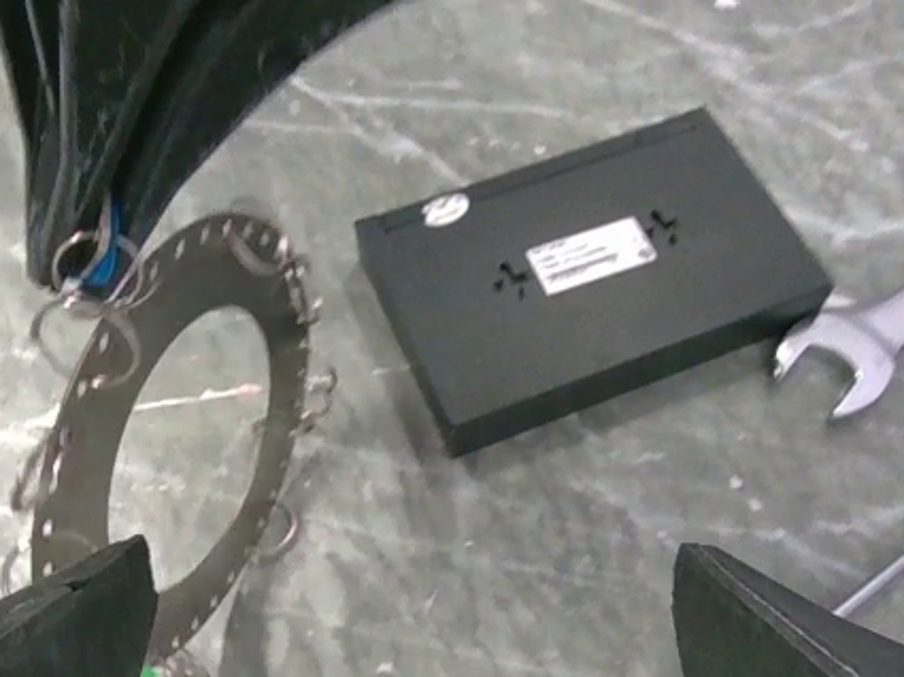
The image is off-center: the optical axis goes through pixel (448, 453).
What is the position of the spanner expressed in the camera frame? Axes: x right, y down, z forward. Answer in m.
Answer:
(0.164, -0.048, 0.360)
